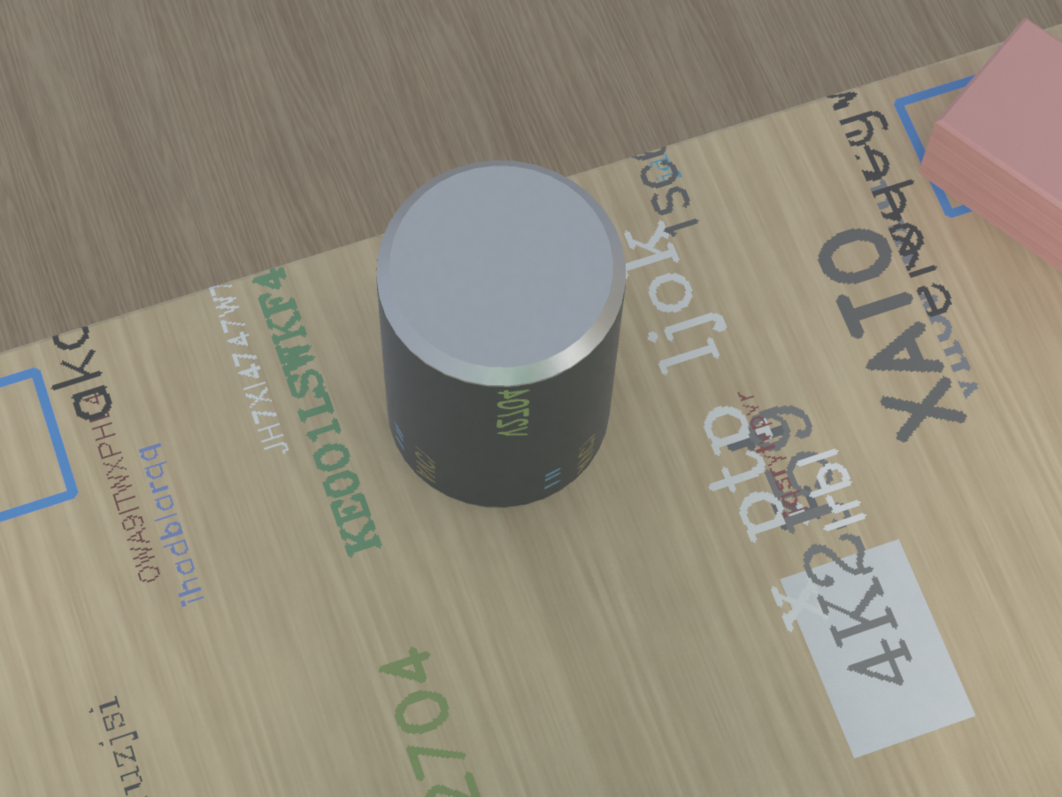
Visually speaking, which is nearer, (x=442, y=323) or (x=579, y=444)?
(x=442, y=323)

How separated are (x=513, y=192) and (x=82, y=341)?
0.181 metres

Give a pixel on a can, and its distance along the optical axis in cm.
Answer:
[499, 330], 76.3 cm

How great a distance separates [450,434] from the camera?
0.804 metres

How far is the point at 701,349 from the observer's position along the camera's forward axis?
88.2 centimetres

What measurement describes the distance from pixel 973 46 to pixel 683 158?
1.018m

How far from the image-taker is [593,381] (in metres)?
0.791

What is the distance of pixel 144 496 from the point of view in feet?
2.815

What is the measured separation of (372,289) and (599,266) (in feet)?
0.455

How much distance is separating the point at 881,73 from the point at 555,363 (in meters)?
1.155

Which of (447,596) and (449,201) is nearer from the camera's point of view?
(449,201)

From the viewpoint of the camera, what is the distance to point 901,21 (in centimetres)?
188.5

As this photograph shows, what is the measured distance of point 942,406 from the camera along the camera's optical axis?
876 mm

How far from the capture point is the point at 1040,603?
0.850 m

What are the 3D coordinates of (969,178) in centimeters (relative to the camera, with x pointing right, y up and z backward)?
(14.9, 7.5, -88.8)

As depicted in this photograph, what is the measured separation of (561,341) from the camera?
762mm

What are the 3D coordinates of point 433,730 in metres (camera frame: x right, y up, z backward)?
(-0.031, -0.105, -0.829)

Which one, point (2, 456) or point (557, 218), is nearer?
point (557, 218)
